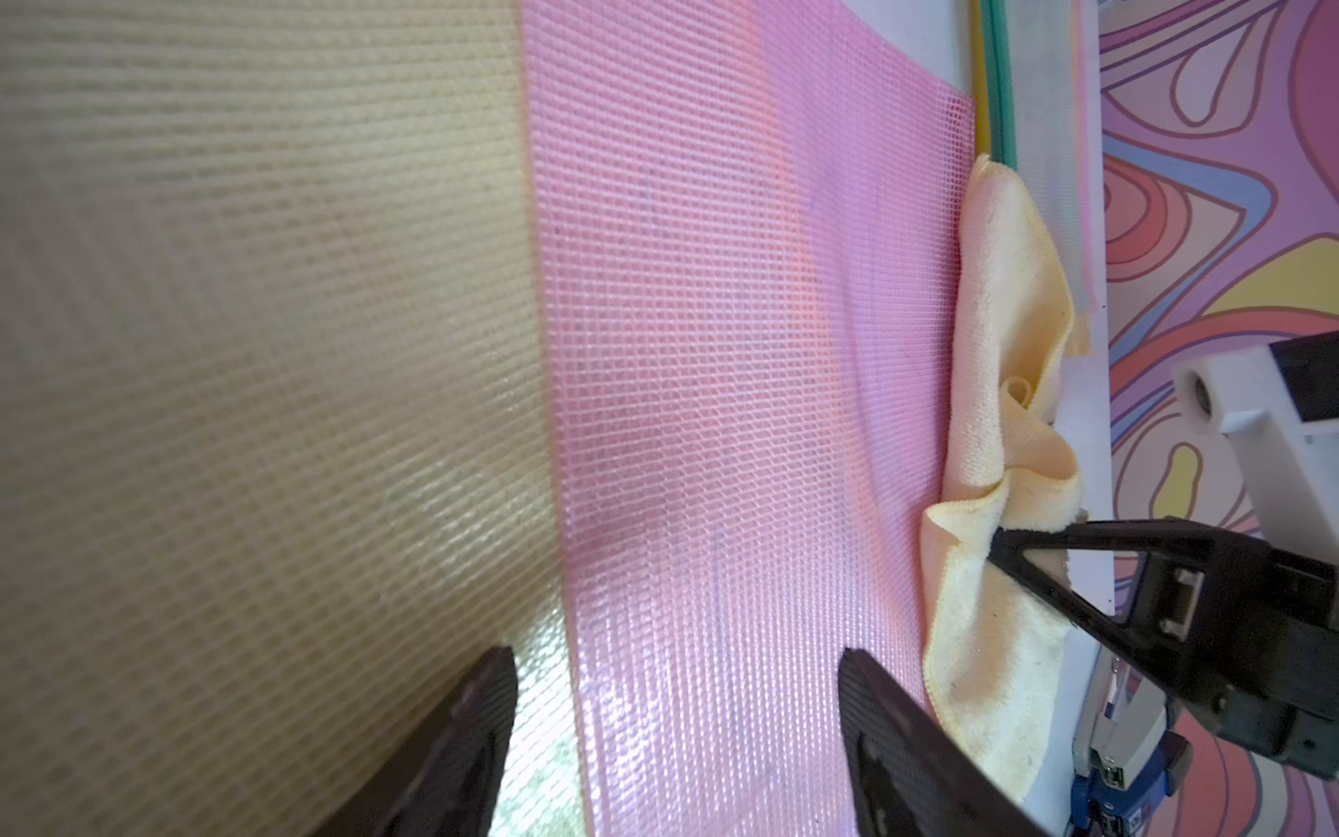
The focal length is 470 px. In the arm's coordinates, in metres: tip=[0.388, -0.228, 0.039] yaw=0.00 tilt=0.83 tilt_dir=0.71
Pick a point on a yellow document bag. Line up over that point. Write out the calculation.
Yellow document bag: pixel (254, 325)
Going straight down, the gripper lands at: (609, 639)
Offset right in the image ≈ -0.066 m
Offset up in the image ≈ 0.062 m
Image right, in the arm's axes = (cos(yaw), sin(yaw)) = (cos(0.00), sin(0.00)) = (1.000, 0.000)
Image up, in the arm's axes = (-sin(yaw), cos(yaw)) = (0.000, 1.000)
Move = offset right × image right + offset up × image up = -0.066 × (1.000, 0.000) + 0.062 × (0.000, 1.000) = (-0.066, 0.062) m
Goal = tip + move = (0.388, -0.228) + (-0.066, 0.062) = (0.322, -0.166) m
Length of the move = √((-0.066)² + 0.062²) = 0.091 m
Lined up to begin with (within 0.02 m)? 0.091 ≥ 0.02, so no
